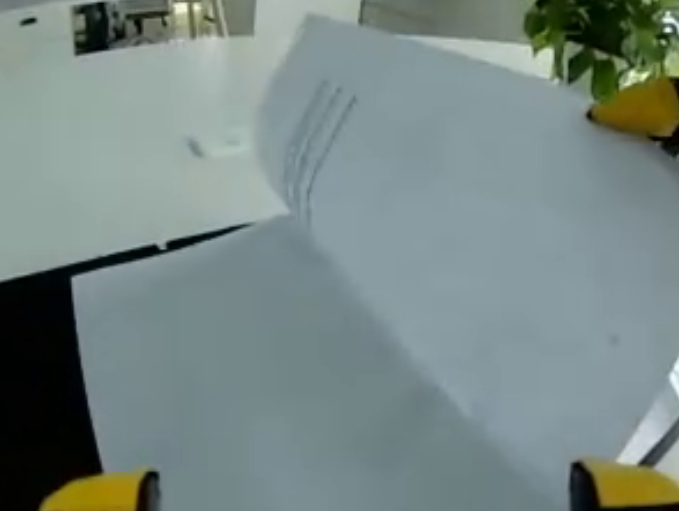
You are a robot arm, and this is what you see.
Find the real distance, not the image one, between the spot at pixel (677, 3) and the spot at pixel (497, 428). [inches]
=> 33.5 inches
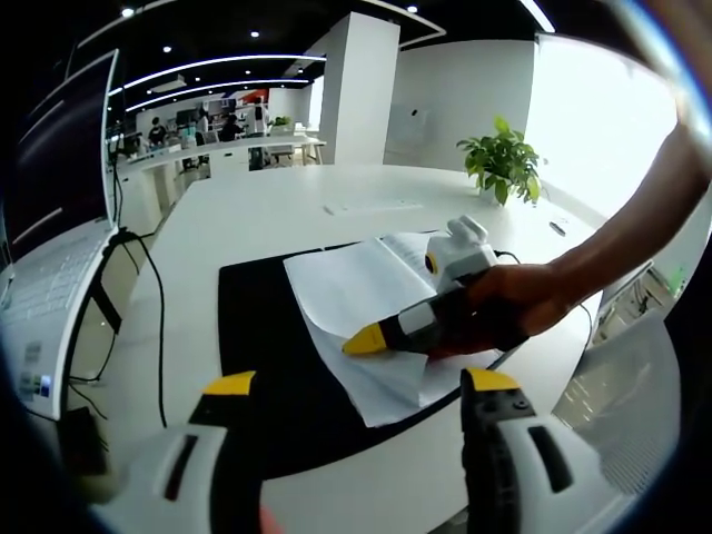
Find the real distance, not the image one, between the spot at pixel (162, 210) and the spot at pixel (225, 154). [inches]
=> 56.6 inches
